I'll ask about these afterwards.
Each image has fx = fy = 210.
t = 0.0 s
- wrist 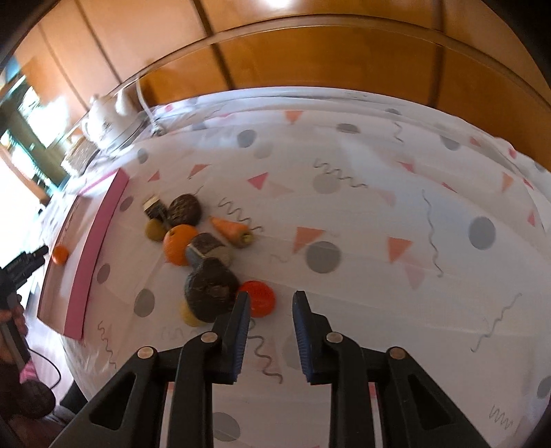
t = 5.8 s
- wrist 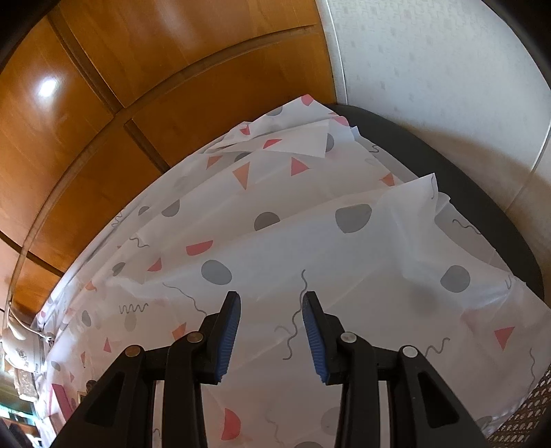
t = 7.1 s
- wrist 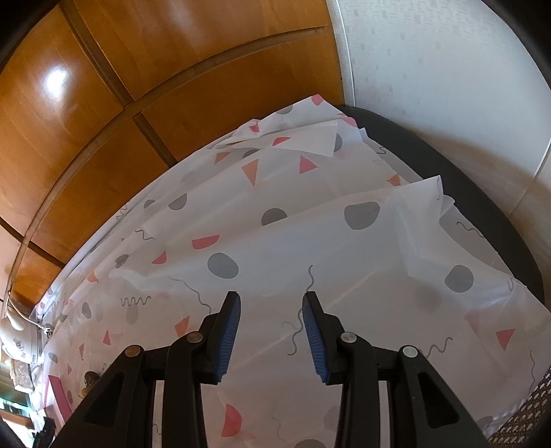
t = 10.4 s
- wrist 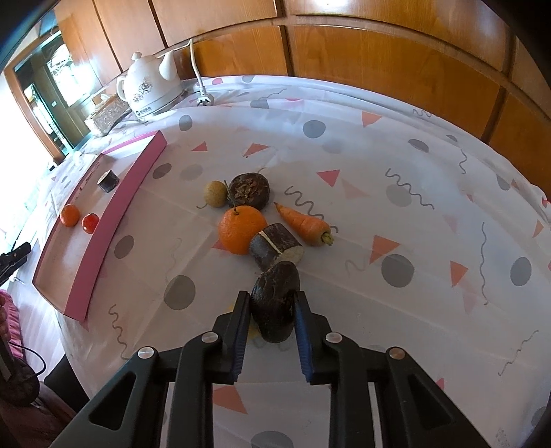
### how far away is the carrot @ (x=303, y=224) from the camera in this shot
Depth: 0.171 meters.

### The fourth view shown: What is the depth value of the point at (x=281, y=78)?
It's 0.321 meters away.

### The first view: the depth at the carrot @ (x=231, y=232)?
About 0.191 meters from the camera.

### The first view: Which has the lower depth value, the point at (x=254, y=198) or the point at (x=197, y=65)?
The point at (x=254, y=198) is closer to the camera.

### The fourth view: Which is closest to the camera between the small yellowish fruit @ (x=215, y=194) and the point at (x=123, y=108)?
The small yellowish fruit @ (x=215, y=194) is closer to the camera.

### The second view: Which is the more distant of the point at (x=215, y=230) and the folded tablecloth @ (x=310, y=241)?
That's the point at (x=215, y=230).

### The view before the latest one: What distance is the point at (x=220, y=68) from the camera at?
About 0.247 meters from the camera.

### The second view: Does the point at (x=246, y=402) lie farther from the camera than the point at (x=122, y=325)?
No.

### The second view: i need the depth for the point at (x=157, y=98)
Its depth is about 0.238 meters.

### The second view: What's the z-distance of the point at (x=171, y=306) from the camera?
0.231 meters.

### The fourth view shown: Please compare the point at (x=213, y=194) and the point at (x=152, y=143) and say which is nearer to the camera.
The point at (x=213, y=194) is closer to the camera.

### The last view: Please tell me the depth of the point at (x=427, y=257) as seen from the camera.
The point at (x=427, y=257) sits about 0.153 meters away.

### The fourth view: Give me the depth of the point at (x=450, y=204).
That's 0.165 meters.

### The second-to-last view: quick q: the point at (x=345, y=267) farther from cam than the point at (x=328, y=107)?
No.

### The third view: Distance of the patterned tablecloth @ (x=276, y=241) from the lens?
It's 0.184 meters away.

